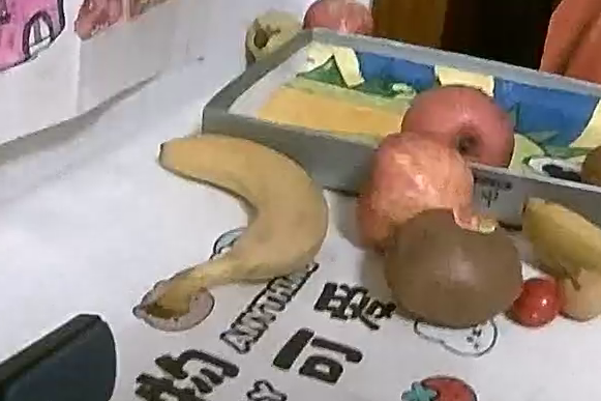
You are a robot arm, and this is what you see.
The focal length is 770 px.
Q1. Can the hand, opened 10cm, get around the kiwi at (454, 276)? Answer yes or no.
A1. Yes

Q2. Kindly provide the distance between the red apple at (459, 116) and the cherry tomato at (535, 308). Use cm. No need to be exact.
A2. 14cm

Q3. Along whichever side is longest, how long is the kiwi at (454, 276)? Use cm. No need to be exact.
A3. 6cm

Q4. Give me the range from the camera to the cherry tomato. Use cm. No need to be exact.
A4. 36cm

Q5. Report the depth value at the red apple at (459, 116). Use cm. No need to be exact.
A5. 46cm

